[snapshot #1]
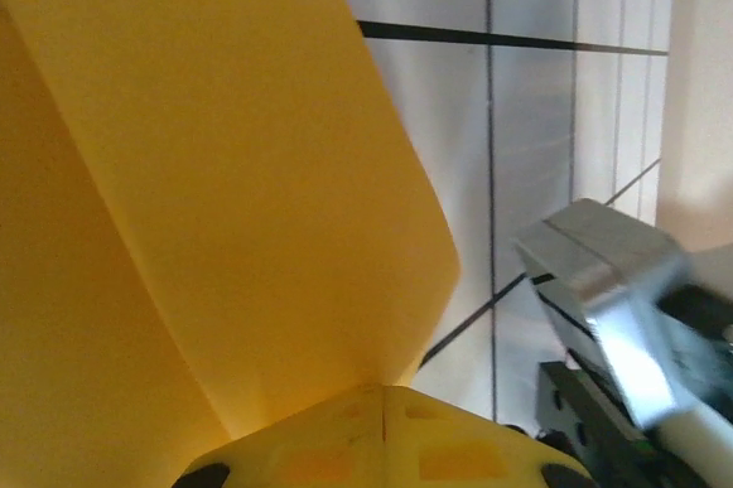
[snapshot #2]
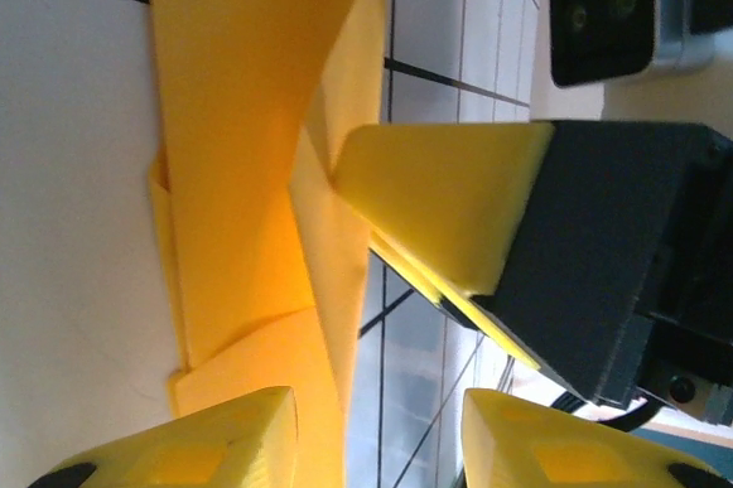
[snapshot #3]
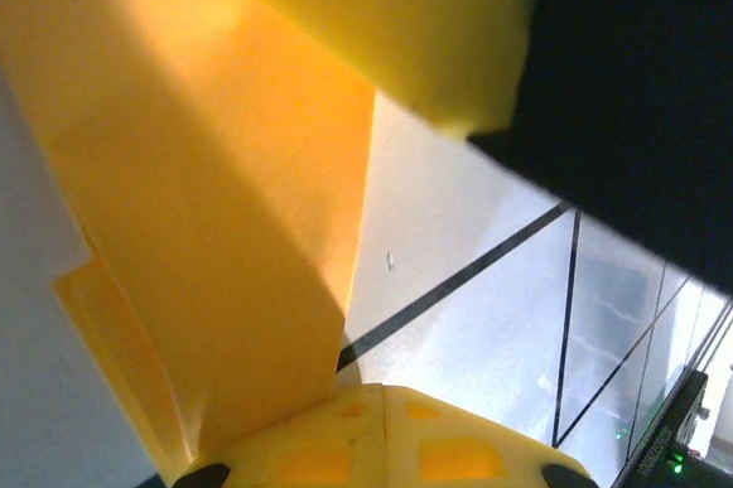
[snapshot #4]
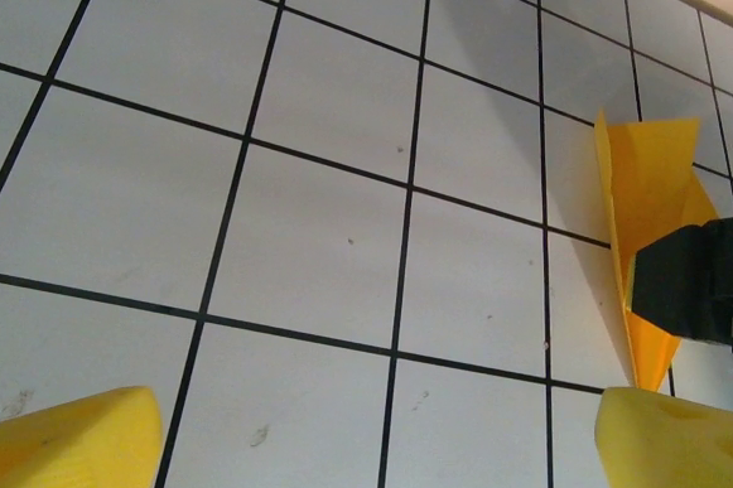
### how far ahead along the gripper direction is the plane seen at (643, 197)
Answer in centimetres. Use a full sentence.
The gripper's remaining advance to be level with the plane seen at (643, 197) is 26.3 cm.

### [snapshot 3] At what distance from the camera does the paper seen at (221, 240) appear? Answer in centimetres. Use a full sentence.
The paper seen at (221, 240) has a depth from the camera of 6.3 cm.

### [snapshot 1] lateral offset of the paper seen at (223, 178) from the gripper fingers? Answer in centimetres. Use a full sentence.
With respect to the gripper tips, the lateral displacement of the paper seen at (223, 178) is 2.7 cm to the left.

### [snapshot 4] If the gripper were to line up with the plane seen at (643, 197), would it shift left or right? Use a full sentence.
Relative to the end effector, the plane seen at (643, 197) falls on the right.

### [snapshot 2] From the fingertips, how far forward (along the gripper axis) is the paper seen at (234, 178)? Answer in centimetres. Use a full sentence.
The forward offset of the paper seen at (234, 178) from the gripper's fingertips along the gripper's axis is 3.8 cm.

